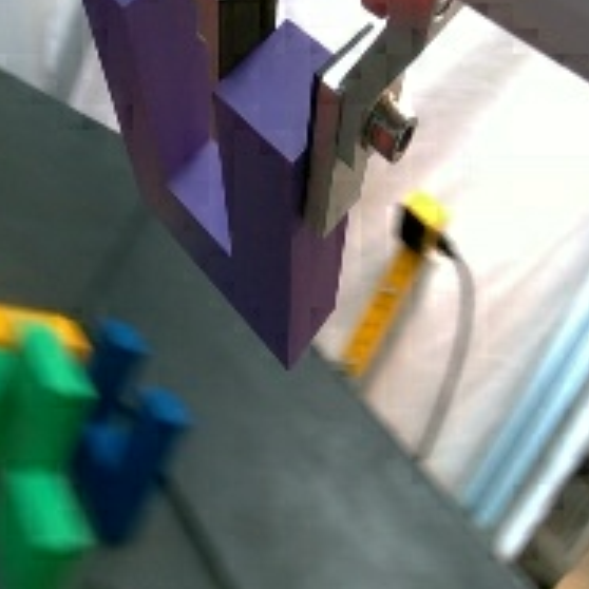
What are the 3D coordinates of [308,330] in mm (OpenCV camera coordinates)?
(5, 10, 187)

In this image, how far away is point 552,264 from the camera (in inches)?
21.85

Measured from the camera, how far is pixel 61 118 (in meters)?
0.576

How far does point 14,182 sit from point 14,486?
11.56 inches

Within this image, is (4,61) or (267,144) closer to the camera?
(267,144)

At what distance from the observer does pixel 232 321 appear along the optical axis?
59.7 centimetres

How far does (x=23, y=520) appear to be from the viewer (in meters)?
0.315

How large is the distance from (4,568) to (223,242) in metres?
0.262

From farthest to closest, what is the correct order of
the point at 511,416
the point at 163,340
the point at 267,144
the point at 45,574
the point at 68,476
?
the point at 163,340 > the point at 511,416 > the point at 68,476 > the point at 45,574 > the point at 267,144

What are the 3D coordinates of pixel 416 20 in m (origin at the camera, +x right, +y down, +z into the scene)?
(0.024, -0.040, 0.098)

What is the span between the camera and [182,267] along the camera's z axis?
637 millimetres

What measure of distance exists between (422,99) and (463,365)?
0.818 ft

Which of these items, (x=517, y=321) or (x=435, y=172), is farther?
(x=435, y=172)

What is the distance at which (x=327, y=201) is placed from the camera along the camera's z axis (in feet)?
0.406

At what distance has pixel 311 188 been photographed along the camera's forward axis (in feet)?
0.414

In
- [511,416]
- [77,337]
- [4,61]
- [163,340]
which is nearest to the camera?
[77,337]

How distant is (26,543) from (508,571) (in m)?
0.401

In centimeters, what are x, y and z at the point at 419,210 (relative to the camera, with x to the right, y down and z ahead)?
(13.8, -7.0, 56.1)

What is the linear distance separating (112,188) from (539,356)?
534mm

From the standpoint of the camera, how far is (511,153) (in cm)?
58.0

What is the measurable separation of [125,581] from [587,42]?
41.3 cm

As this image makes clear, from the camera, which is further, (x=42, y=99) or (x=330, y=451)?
(x=42, y=99)

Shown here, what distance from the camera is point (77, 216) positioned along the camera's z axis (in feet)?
1.929
